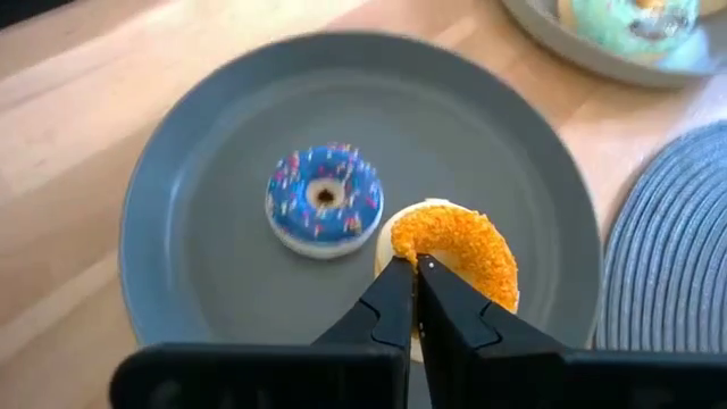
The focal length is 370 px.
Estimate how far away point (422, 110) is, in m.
0.20
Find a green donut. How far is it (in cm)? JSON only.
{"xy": [637, 32], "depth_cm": 21.3}
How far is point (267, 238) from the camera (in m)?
0.16
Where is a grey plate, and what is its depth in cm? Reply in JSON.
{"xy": [372, 91], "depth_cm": 19.9}
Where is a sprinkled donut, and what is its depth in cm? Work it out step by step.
Position in the image: (324, 200)
Edges: (266, 216), (381, 187)
Size in the image = sqrt((381 - 266)**2 + (216 - 187)**2) = 119 px
Actual size ~ 4.9 cm
Depth = focal length * actual size / size in the image = 370 * 4.9 / 119 = 15.2 cm
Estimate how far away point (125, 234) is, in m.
0.13
